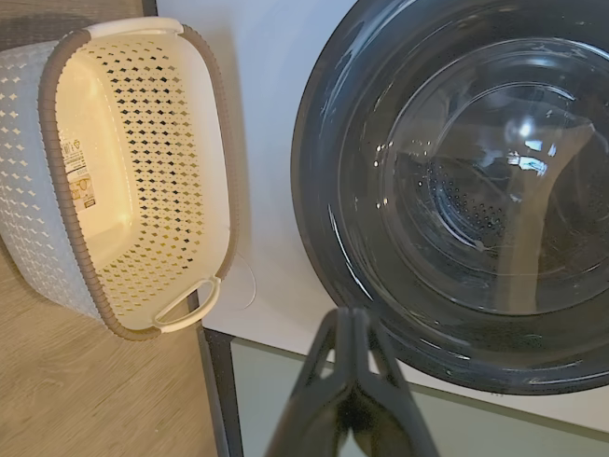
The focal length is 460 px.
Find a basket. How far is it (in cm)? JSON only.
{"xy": [89, 113], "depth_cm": 55.3}
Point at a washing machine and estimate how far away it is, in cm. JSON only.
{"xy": [587, 143], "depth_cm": 49.3}
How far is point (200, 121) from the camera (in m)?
0.550
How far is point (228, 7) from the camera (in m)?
0.528
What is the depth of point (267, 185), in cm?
61.3
